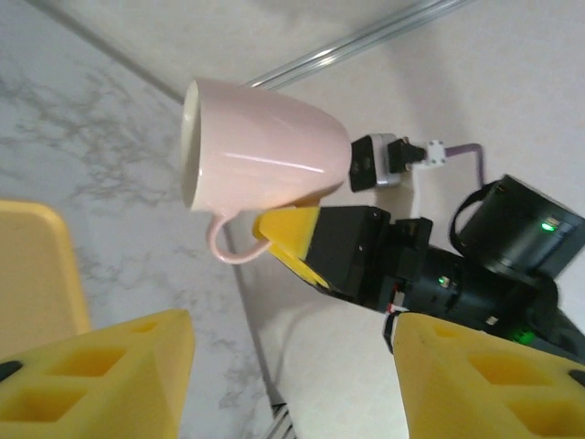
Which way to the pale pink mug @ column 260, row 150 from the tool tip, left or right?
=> left
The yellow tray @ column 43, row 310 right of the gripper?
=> nope
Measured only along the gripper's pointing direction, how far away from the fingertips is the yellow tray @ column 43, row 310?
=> around 7.3 in
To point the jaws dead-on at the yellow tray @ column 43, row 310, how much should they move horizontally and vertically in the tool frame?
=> left by 9.8 in; down by 7.0 in
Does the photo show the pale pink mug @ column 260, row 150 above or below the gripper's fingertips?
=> above
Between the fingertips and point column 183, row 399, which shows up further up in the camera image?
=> the fingertips
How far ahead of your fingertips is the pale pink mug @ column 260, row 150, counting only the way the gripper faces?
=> around 5.0 in
